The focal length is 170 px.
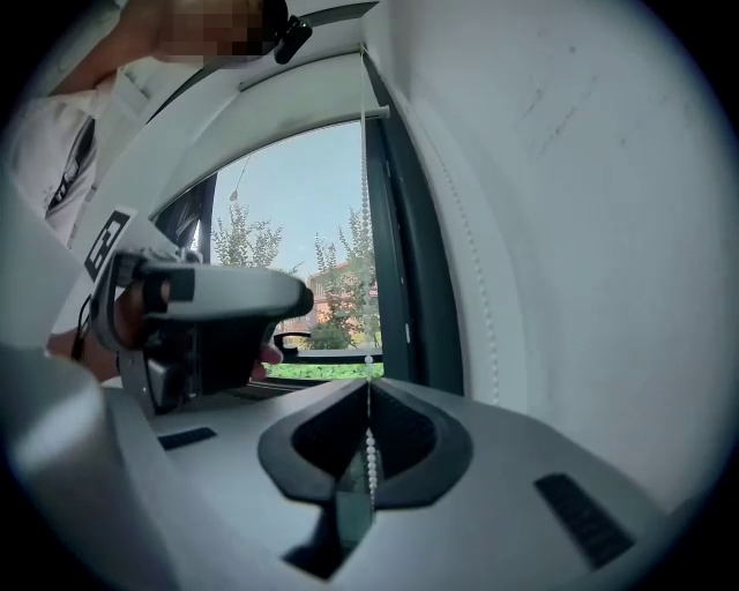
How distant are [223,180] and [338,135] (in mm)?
490

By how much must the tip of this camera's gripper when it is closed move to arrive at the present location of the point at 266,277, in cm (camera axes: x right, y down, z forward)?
(-5.3, -6.1, -1.6)

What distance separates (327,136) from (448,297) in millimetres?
643

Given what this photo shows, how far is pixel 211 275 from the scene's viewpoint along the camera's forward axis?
7.5 centimetres

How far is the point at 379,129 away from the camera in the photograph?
0.296 metres

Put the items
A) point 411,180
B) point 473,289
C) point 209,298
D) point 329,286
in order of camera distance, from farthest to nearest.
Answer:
point 329,286 → point 411,180 → point 473,289 → point 209,298

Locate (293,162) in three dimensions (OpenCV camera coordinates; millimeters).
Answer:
(-257, -429, 471)

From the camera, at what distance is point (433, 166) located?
0.569 ft

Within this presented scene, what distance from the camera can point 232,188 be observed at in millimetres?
493

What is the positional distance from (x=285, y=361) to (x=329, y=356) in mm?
145

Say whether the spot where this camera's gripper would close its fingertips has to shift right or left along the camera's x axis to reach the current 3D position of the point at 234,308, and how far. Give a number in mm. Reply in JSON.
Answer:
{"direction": "left", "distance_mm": 66}

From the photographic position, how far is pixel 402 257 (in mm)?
228

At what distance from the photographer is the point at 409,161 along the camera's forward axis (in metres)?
0.217

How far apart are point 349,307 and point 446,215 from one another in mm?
344

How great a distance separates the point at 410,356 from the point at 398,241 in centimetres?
15.0

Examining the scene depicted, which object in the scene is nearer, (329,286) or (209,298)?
(209,298)

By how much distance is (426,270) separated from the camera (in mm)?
179

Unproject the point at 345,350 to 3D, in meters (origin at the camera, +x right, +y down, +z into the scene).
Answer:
(-0.069, 0.159, 0.455)

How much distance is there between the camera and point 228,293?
7.8cm

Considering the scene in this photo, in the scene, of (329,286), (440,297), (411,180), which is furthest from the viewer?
(329,286)

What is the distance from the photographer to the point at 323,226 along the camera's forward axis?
0.460m

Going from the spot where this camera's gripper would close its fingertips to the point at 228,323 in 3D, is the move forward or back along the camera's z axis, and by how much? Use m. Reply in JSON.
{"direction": "back", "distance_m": 0.027}

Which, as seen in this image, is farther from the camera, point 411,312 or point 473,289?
point 411,312

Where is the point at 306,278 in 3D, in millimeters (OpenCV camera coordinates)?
(-178, -36, 461)

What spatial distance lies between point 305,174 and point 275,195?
0.117 metres

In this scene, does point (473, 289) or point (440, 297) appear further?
point (440, 297)

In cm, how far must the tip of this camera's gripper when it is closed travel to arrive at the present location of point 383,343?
10.1
